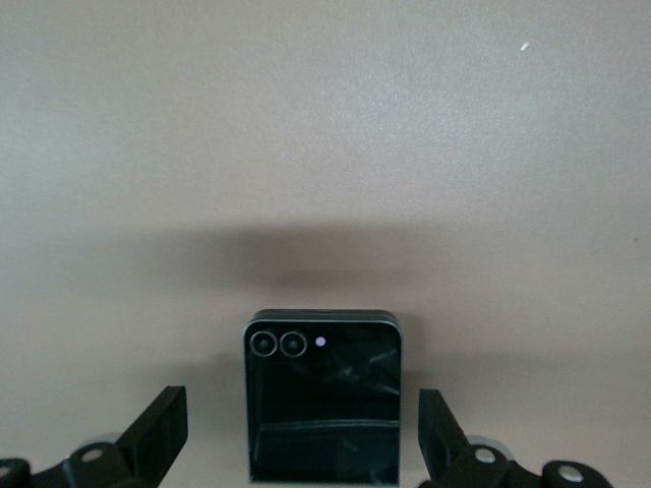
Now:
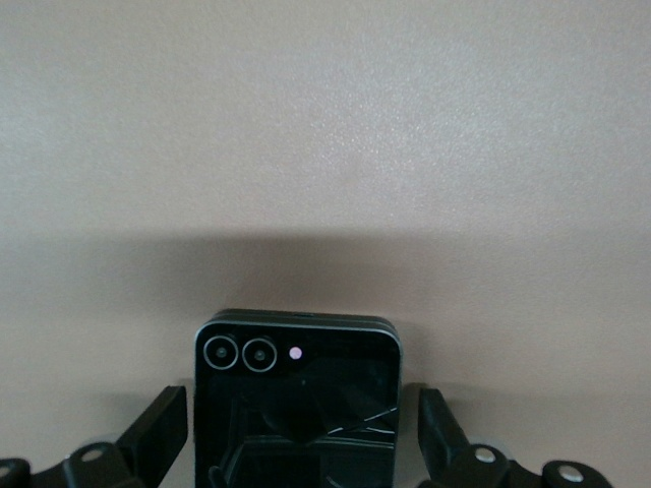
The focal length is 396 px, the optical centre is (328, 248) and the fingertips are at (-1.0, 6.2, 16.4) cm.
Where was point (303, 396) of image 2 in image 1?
[327, 376]
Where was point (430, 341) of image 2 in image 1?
[430, 320]
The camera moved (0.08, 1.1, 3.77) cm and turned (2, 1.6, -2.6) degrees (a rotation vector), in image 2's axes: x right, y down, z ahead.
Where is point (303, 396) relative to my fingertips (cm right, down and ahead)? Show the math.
Same point in image 1: (327, 376)
Lens distortion: small
Without the rotation = (327, 376) rotated by (-2, -1.6, 2.6) degrees = (310, 391)
Shift in x = 310 - 303 = 7 px, too small to triangulate
Depth by eye ≈ 13.4 cm
Right of the camera = (x - centre x) * depth / focal length = (303 - 328) * 13.4 / 396 = -0.8 cm
Down from the camera = (y - centre y) * depth / focal length = (396 - 248) * 13.4 / 396 = 5.0 cm
From the fingertips = (right, down, depth) - fingertips = (-0.8, 5.0, 13.4) - (-1.0, 6.2, 16.4) = (0.2, -1.2, -3.0) cm
Between the fingers? maybe
